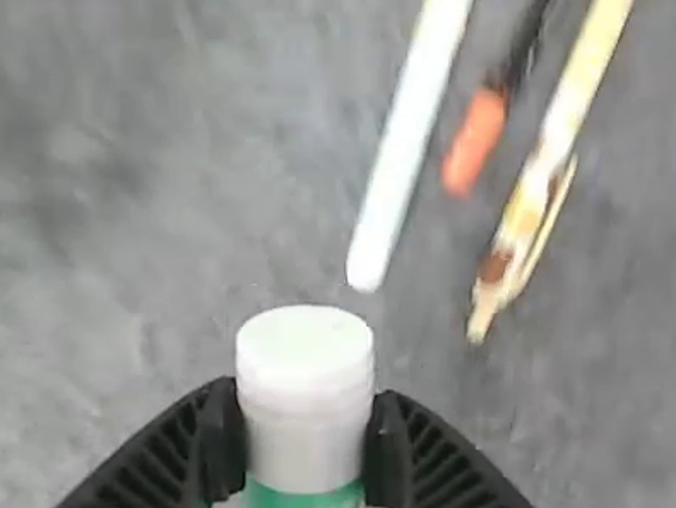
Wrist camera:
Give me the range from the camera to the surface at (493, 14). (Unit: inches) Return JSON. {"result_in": 9.4}
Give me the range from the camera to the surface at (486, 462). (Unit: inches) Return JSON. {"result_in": 4.3}
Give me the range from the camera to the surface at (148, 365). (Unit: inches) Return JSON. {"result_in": 9.0}
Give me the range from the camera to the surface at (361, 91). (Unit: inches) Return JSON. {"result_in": 9.2}
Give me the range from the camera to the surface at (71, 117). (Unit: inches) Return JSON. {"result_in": 8.9}
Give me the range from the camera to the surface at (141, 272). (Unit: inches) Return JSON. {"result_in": 9.0}
